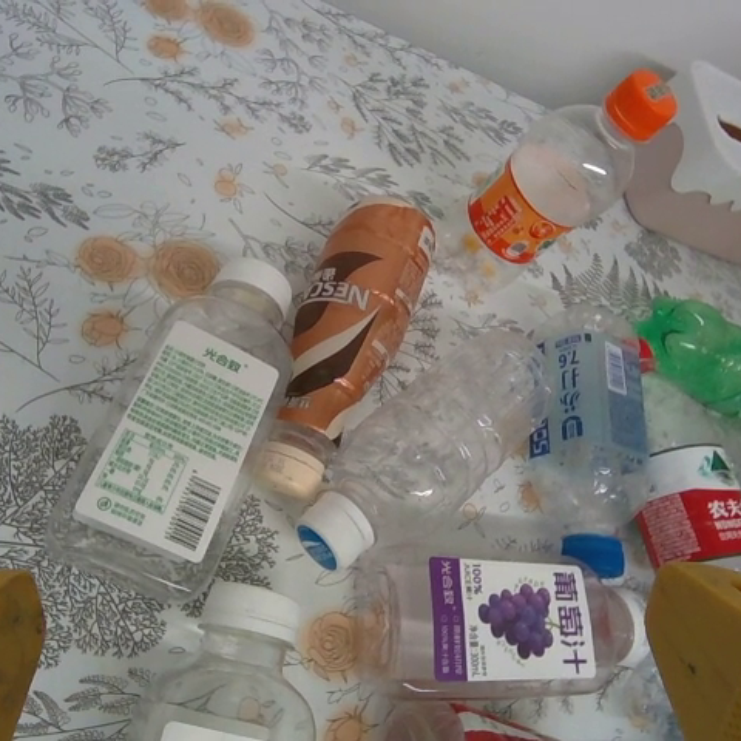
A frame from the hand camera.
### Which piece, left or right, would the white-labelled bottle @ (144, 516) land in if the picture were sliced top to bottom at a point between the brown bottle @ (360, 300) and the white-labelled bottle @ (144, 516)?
left

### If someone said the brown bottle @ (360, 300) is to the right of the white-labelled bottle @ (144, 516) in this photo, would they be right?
yes

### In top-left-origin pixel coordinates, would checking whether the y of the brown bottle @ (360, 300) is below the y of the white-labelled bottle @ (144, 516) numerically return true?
yes

